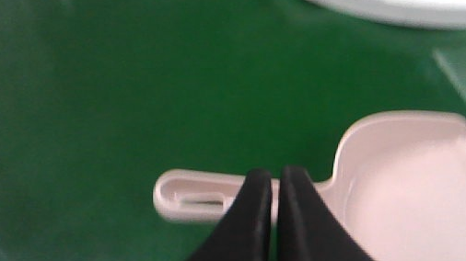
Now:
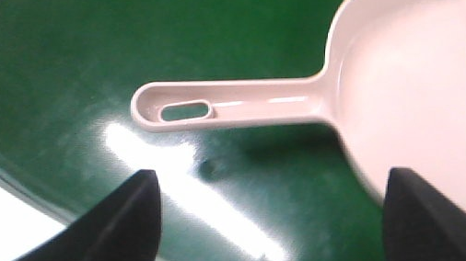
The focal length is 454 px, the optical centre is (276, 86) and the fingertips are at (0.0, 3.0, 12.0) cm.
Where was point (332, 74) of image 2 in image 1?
[340, 190]
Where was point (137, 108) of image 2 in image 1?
[161, 191]
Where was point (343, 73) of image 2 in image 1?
[351, 196]
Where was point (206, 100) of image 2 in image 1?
[222, 194]
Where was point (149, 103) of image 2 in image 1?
[172, 191]
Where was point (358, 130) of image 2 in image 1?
[368, 246]
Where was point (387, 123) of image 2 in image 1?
[394, 248]
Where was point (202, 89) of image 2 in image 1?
[220, 185]
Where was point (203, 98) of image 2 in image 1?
[220, 192]
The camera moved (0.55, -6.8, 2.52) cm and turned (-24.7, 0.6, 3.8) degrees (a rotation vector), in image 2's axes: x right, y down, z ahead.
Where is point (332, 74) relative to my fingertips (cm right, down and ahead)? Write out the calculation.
In image 1: (340, 190)
Lens distortion: small
Without the rotation = (340, 190) rotated by (24.7, -0.6, -3.8) degrees = (335, -13)
Parallax in y = -13 - 74 = -87 px
Pixels from centre = -13 - 86 = -99 px
Depth = (focal length * move down - pixels from centre * move ahead) / parallax = (454 * (-6.8) - (-99) * 2.52) / (-87) = (-3087.2 - (-249.48)) / (-87) = -2837.72 / (-87) = 32.6 cm
Right of the camera = (x - centre x) * depth / focal length = (332 - 276) * 32.6 / 454 = 4.0 cm
Down from the camera = (y - centre y) * depth / focal length = (74 - 86) * 32.6 / 454 = -0.9 cm
From the fingertips = (right, down, depth) - fingertips = (4.0, -0.9, 32.6) - (0.0, 3.0, 12.0) = (4.0, -3.9, 20.6) cm
Between the fingers? no
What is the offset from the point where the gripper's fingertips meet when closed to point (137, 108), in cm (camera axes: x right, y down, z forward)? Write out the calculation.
In image 1: (161, 191)
Lens distortion: small
Without the rotation = (161, 191) rotated by (24.7, -0.6, -3.8) degrees = (158, 0)
Parallax in y = 0 - 108 = -108 px
Pixels from centre = 0 - 86 = -86 px
Depth = (focal length * move down - pixels from centre * move ahead) / parallax = (454 * (-6.8) - (-86) * 2.52) / (-108) = (-3087.2 - (-216.72)) / (-108) = -2870.48 / (-108) = 26.6 cm
Right of the camera = (x - centre x) * depth / focal length = (137 - 276) * 26.6 / 454 = -8.1 cm
Down from the camera = (y - centre y) * depth / focal length = (108 - 86) * 26.6 / 454 = 1.3 cm
From the fingertips = (right, down, depth) - fingertips = (-8.1, 1.3, 26.6) - (0.0, 3.0, 12.0) = (-8.1, -1.7, 14.6) cm
Between the fingers? no
